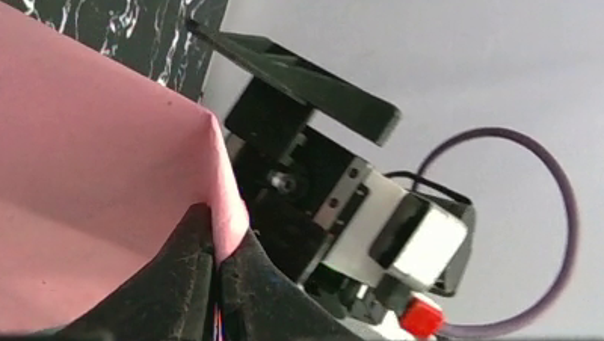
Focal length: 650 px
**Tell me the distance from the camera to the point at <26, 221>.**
0.162 metres

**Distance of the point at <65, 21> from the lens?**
0.584 metres

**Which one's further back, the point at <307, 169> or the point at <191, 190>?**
the point at <307, 169>

